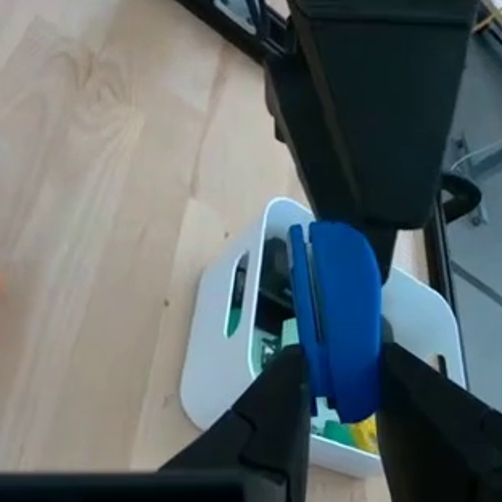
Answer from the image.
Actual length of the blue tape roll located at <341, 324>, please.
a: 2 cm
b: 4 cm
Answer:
b: 4 cm
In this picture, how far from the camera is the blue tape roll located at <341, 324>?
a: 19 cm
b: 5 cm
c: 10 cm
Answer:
c: 10 cm
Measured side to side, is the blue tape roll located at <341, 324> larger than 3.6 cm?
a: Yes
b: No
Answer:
b: No
